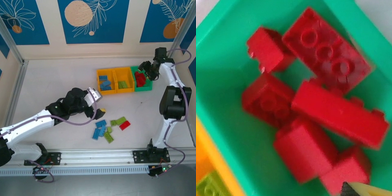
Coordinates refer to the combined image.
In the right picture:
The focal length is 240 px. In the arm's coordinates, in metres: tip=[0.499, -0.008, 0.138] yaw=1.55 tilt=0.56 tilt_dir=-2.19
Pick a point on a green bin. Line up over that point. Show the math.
Green bin: at (215, 77)
Spot straight below the gripper: (328, 130)
Error right in the picture ~ -0.086 m
Error up in the picture ~ 0.041 m
Picture right, in the arm's axes = (cos(yaw), sin(yaw)) = (cos(1.55), sin(1.55)) = (0.021, 1.000)
Picture up, in the arm's axes = (-sin(yaw), cos(yaw)) = (-1.000, 0.021)
Move = error right * picture right + error up * picture up = -0.086 * (0.021, 1.000) + 0.041 * (-1.000, 0.021) = (-0.043, -0.085) m
Goal = tip + move = (0.499, -0.008) + (-0.043, -0.085) = (0.456, -0.093) m
Distance to move = sqrt((-0.043)**2 + (-0.085)**2) = 0.095 m
Lined up already (within 0.02 m)? 0.095 >= 0.02, so no
